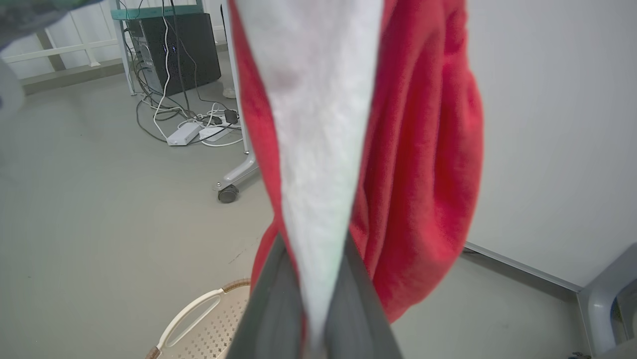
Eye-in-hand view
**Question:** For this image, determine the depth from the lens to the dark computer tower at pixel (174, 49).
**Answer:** 149.1 centimetres

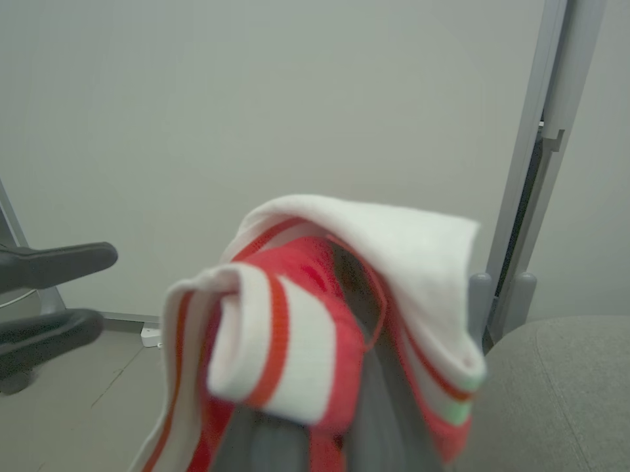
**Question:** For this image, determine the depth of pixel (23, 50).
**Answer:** 52.5 centimetres

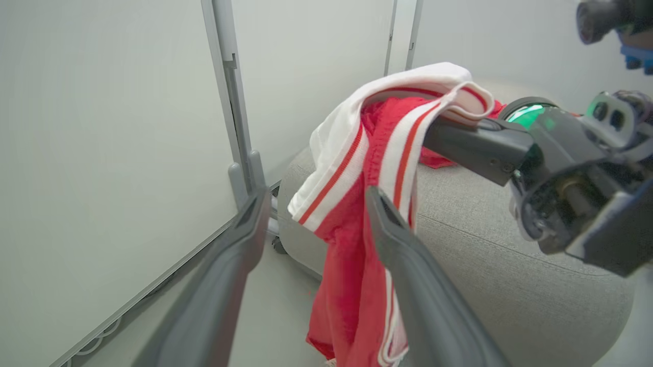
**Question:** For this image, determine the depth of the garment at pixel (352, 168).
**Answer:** 13.0 centimetres

